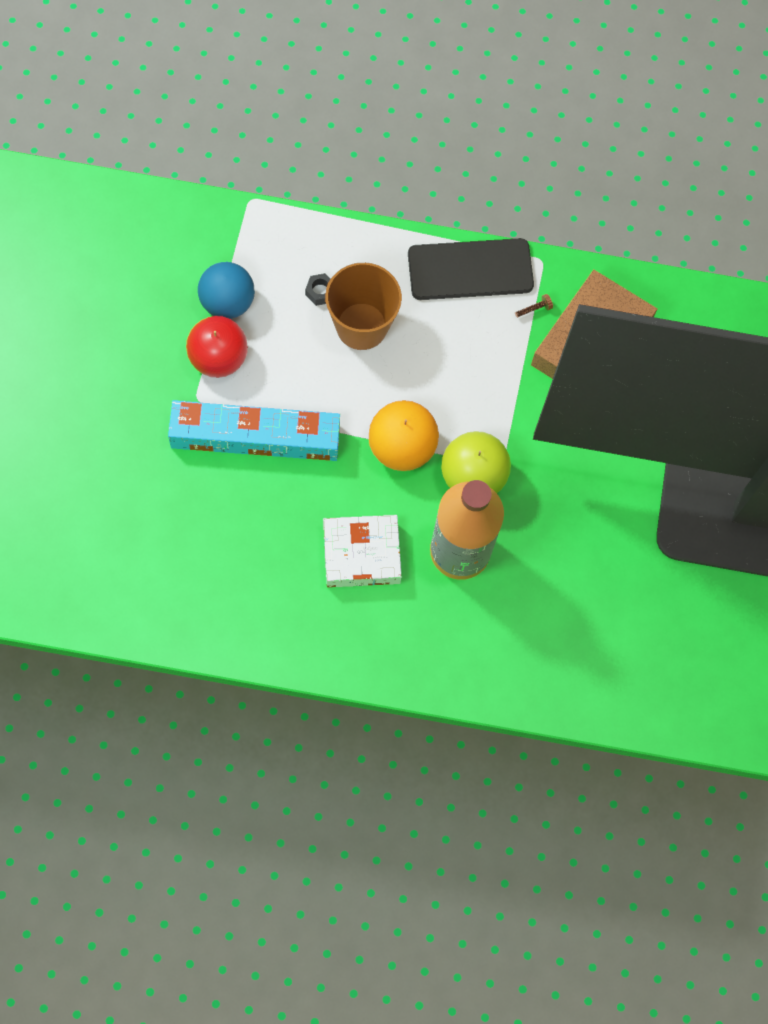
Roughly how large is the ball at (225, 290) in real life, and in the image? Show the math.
Physical size ≈ 6.4 cm
Edges: (198, 290), (254, 290)
Apparent size = 254 − 198 = 56 px
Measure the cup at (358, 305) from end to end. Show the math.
Physical size ≈ 9.5 cm
Edges: (341, 340), (378, 266)
Apparent size = √((378 − 341)² + (340 − 266)²) = 83 px
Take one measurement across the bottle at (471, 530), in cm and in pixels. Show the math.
Physical size ≈ 6.6 cm
Edges: (436, 520), (496, 538)
Apparent size = √((496 − 436)² + (538 − 520)²) = 63 px
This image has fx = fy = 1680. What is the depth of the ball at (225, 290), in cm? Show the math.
Distance from the camera = focal length × physical size ÷ apparent size = 1680 × 6.4 ÷ 56 = 192.0 cm
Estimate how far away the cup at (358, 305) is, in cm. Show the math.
Distance from the camera = focal length × physical size ÷ apparent size = 1680 × 9.5 ÷ 83 = 192.3 cm
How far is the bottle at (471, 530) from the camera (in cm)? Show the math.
Distance from the camera = focal length × physical size ÷ apparent size = 1680 × 6.6 ÷ 63 = 176.0 cm
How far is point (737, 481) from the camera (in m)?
1.936
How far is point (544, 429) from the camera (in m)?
1.824
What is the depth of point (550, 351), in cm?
194.5
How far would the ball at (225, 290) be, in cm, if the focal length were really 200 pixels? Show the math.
Distance from the camera = focal length × physical size ÷ apparent size = 200 × 6.4 ÷ 56 = 22.9 cm
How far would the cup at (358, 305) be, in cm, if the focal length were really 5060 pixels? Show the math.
Distance from the camera = focal length × physical size ÷ apparent size = 5060 × 9.5 ÷ 83 = 579.2 cm
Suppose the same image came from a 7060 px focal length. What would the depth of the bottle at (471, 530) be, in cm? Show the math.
Distance from the camera = focal length × physical size ÷ apparent size = 7060 × 6.6 ÷ 63 = 739.6 cm
